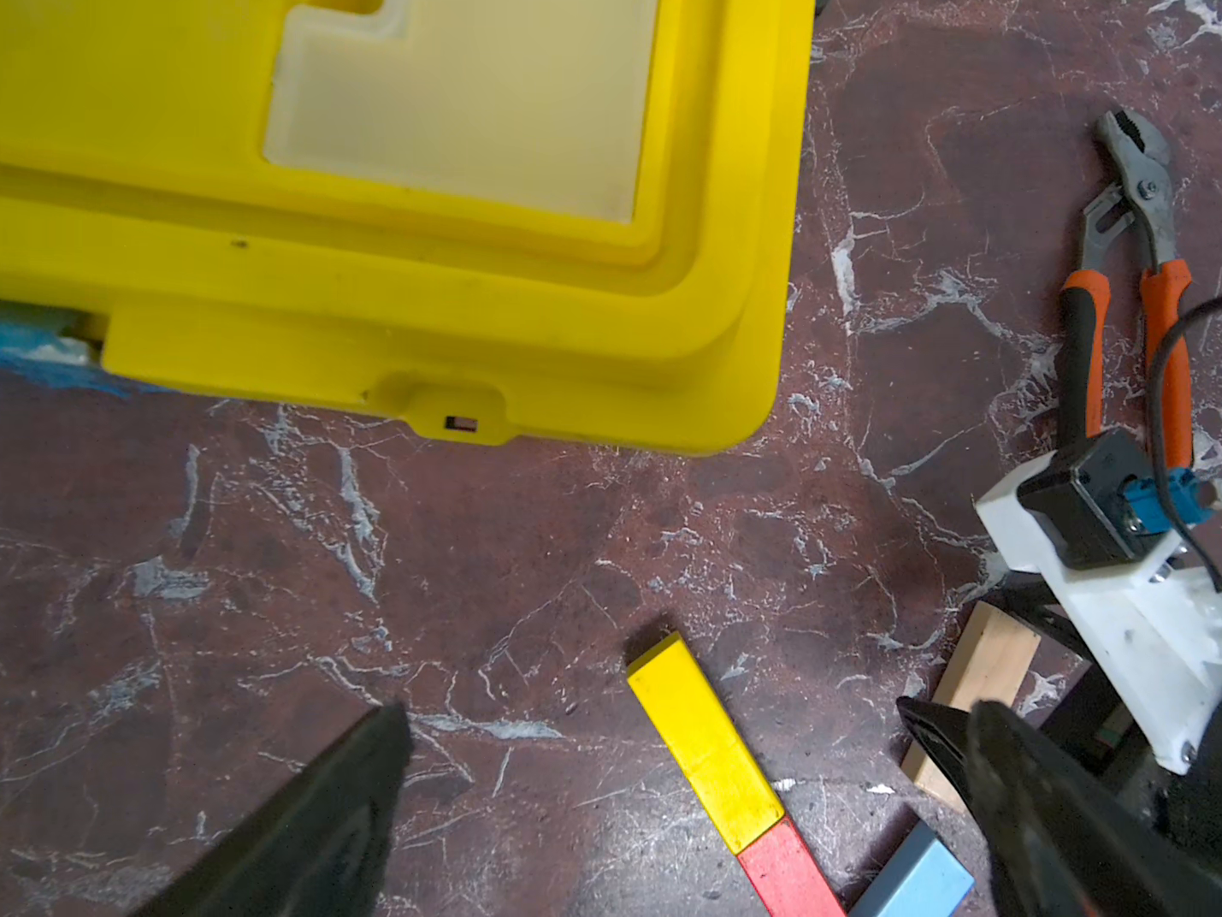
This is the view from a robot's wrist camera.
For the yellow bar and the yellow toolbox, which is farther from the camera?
yellow bar
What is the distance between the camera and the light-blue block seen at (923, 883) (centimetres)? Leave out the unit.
27.1
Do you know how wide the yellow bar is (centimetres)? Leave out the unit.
2.9
